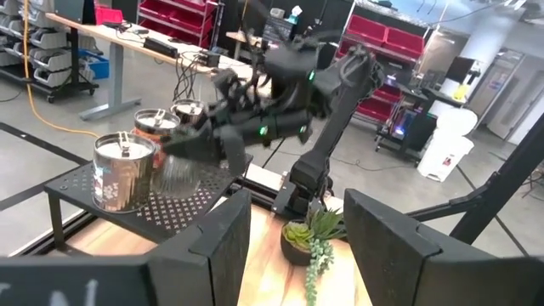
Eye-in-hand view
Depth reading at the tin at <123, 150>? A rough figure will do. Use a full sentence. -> The tin at <123, 150> sits 37 centimetres from the camera.
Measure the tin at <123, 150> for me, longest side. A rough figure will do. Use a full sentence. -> The true length of the tin at <123, 150>, not its pixel size, is 12 centimetres.
